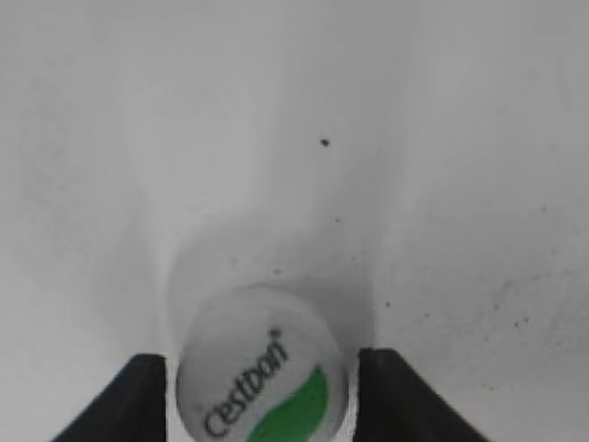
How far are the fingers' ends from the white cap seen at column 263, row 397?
0.5 in
